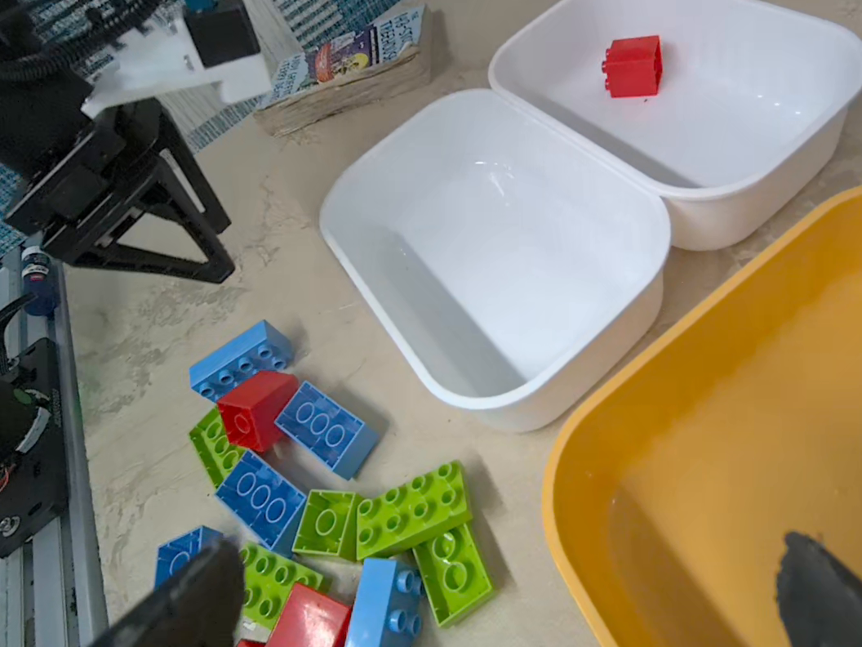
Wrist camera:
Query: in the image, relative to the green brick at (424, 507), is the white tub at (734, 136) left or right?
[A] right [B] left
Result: [A] right
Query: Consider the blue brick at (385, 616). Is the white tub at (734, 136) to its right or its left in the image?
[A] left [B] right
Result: [B] right
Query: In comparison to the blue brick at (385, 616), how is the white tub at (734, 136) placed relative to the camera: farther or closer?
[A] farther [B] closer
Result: [A] farther
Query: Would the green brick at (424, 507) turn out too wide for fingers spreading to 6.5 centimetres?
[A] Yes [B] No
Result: [B] No
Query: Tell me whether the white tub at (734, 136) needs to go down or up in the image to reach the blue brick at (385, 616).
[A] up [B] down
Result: [B] down
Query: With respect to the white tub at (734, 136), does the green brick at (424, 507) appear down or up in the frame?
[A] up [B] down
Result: [B] down
